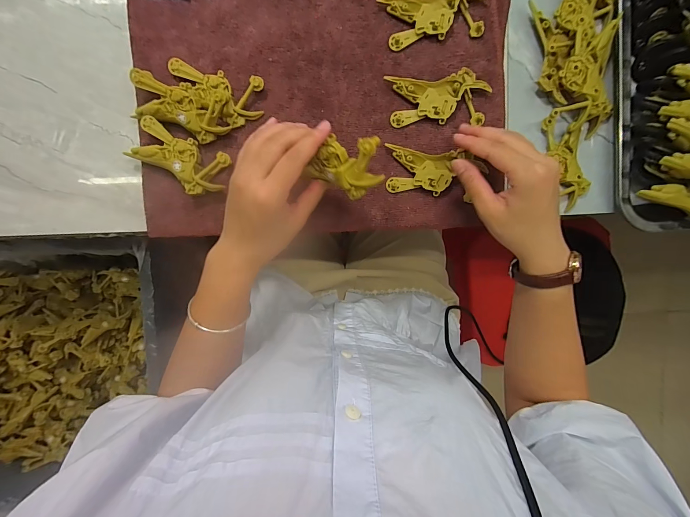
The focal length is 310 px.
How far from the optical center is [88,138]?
1.123 ft

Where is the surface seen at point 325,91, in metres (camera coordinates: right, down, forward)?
(-0.021, -0.177, 0.330)

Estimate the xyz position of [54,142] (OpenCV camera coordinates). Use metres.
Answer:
(-0.321, -0.129, 0.342)

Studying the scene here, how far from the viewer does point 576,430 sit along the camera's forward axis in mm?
252

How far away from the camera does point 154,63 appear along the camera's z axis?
0.327m

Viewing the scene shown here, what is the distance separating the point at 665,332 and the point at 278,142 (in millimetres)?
1624

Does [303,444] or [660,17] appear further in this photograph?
[660,17]

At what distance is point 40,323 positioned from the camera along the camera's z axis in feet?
1.943

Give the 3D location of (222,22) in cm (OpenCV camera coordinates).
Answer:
(-12.8, -24.6, 32.3)

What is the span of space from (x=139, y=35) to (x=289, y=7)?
15.9 cm

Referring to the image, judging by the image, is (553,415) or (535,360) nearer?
(553,415)

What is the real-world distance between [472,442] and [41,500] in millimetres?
260

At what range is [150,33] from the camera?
0.323 m

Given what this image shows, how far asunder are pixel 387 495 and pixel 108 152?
417 millimetres

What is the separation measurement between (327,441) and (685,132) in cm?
40.4

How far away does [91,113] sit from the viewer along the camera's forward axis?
13.29 inches

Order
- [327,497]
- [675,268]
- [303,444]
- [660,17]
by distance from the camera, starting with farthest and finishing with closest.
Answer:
[675,268]
[660,17]
[303,444]
[327,497]

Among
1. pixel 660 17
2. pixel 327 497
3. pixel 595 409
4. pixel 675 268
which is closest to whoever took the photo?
pixel 327 497

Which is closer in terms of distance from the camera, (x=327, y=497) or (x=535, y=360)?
(x=327, y=497)

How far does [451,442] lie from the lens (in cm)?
20.7

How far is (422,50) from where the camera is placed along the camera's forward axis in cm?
32.4

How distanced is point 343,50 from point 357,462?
0.370 meters

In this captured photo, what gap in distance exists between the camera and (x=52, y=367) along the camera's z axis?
585mm
